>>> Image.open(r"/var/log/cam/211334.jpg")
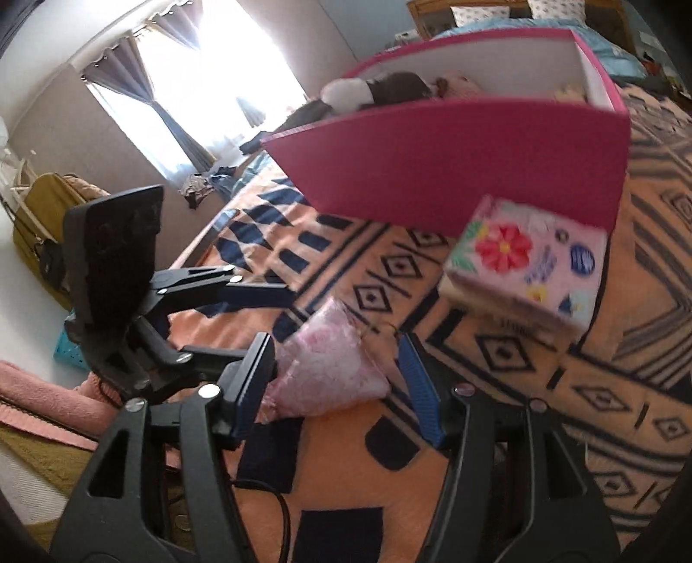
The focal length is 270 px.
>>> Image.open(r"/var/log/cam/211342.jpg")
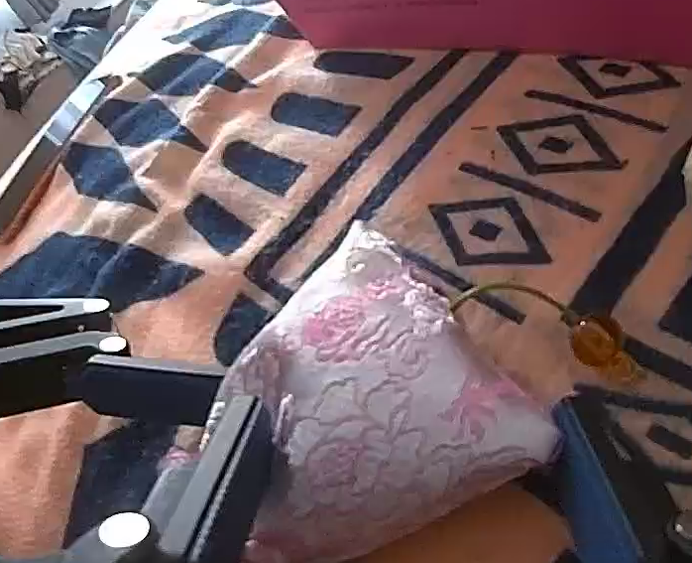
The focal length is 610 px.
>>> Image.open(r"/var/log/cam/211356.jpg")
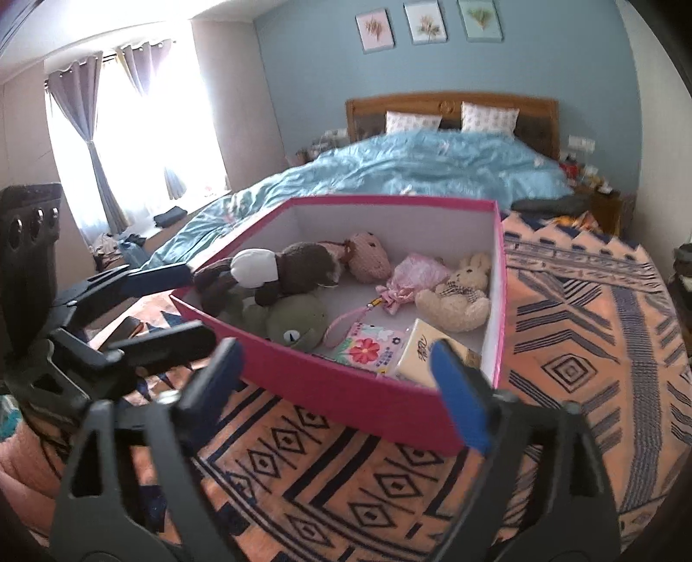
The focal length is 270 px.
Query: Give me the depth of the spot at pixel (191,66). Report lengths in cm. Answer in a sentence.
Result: The depth is 165.7 centimetres.
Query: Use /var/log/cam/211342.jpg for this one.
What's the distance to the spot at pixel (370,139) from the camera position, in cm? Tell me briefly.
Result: Somewhere near 20.3 centimetres.
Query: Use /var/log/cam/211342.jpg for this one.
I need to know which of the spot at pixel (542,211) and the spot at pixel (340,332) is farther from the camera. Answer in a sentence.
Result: The spot at pixel (542,211) is the farther one.
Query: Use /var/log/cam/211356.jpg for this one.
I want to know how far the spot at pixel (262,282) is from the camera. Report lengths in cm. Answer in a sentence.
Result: The spot at pixel (262,282) sits about 24.8 centimetres away.
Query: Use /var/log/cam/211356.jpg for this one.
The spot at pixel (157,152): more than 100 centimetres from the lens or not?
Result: yes
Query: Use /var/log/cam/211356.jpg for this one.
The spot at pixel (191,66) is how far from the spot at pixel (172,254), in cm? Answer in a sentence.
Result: The distance is about 211.4 centimetres.
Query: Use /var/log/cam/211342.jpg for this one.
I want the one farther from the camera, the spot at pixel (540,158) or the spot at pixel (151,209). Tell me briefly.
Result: Probably the spot at pixel (151,209).
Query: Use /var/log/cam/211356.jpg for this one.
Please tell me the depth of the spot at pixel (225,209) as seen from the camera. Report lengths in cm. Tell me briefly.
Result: Maybe 114.3 centimetres.
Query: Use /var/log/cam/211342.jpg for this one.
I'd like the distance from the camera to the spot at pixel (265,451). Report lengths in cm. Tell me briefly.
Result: Close to 10.9 centimetres.
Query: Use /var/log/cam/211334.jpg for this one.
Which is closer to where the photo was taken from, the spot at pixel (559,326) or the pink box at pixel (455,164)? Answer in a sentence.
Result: The closer one is the spot at pixel (559,326).
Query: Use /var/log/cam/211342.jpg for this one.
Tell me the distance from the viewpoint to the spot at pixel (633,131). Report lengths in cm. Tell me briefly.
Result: Maybe 14.5 centimetres.
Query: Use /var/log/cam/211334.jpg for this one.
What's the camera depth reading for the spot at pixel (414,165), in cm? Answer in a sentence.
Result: The spot at pixel (414,165) sits about 14.6 centimetres away.
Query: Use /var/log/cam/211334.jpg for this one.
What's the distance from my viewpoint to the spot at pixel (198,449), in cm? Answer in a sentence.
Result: That's 5.5 centimetres.
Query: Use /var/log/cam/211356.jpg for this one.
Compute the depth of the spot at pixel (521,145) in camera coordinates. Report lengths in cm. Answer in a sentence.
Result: The spot at pixel (521,145) sits about 118.0 centimetres away.
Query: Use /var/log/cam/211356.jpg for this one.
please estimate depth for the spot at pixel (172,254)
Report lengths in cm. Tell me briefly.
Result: 92.6 centimetres, roughly.
